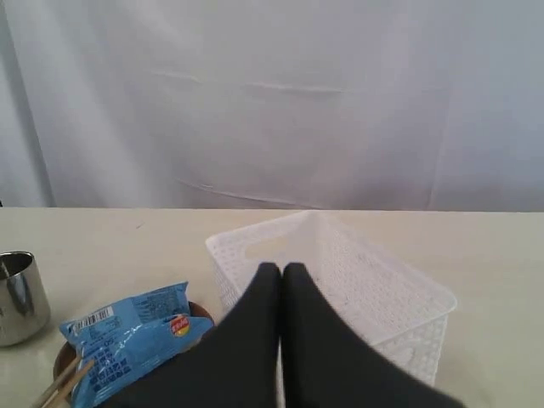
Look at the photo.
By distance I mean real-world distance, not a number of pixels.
(1) Kindly provide the distance between the point at x=365, y=56 and the point at x=288, y=62. Round it.
Solution: 15 cm or so.
(2) How far is the point at x=394, y=353 from the point at x=18, y=67? Round it.
Solution: I'd say 93 cm.
(3) How far back from the lens is the point at x=394, y=353? Round it.
Solution: Looks like 31 cm.
(4) Q: distance between the point at x=161, y=167 and the point at x=89, y=227? Round it.
Solution: Looks like 31 cm.
(5) Is the point at x=89, y=227 set back farther from the camera than the point at x=365, y=56? Return a boolean.
Solution: false
(6) Guess how far the point at x=18, y=67 is from the lens. Round it.
Solution: 89 cm or so.
